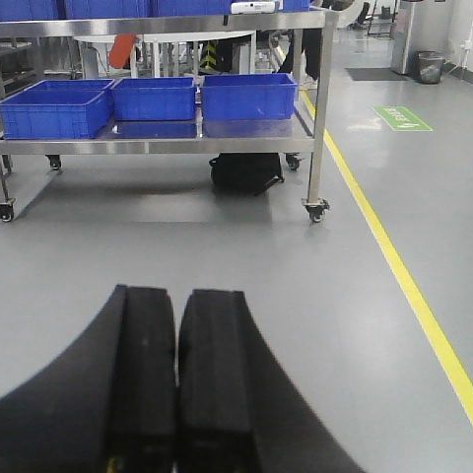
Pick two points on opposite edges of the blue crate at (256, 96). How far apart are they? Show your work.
Real size: about 43.8 cm
Edges: (202, 98), (295, 96)
Size in pixels = sqrt((295 - 202)^2 + (98 - 96)^2) = 93 px
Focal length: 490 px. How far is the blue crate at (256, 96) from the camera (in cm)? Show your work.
Distance = focal length * real size / size in pixels = 490 * 43.8 / 93 = 230.8 cm
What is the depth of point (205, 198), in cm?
245.0
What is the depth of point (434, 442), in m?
1.143
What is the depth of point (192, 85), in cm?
244.3
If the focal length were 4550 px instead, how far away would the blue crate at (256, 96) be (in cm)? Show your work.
Distance = focal length * real size / size in pixels = 4550 * 43.8 / 93 = 2142.9 cm
